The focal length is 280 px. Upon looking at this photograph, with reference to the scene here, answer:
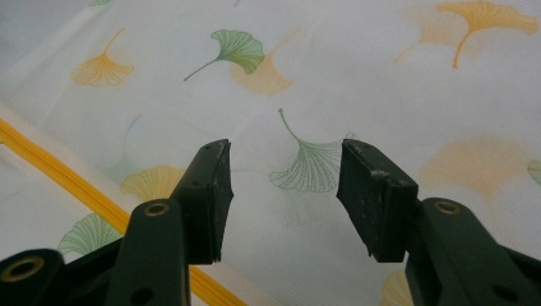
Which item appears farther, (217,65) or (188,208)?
(217,65)

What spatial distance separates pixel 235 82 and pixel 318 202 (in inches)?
3.98

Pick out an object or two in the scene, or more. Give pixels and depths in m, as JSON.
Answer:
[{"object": "cloth", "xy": [306, 77], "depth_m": 0.183}]

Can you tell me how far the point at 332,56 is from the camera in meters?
0.19

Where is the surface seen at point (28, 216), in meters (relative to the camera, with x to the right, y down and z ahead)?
(-0.155, 0.040, 0.177)

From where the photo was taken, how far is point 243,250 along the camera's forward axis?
0.14 meters

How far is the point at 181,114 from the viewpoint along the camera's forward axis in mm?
189

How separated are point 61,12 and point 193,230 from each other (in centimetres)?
32.4

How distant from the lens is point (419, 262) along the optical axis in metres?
0.07

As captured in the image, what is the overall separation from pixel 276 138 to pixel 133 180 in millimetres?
94

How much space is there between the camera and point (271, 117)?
175mm

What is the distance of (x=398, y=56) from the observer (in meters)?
0.18

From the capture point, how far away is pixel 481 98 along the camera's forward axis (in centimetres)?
15.3

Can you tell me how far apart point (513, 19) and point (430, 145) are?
10.3 centimetres

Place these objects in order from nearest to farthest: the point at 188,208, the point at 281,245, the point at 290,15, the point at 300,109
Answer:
the point at 188,208 → the point at 281,245 → the point at 300,109 → the point at 290,15

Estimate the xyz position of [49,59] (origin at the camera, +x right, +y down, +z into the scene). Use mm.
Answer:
(-199, -86, 249)

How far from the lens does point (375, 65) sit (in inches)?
6.95

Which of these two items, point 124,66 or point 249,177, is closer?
point 249,177
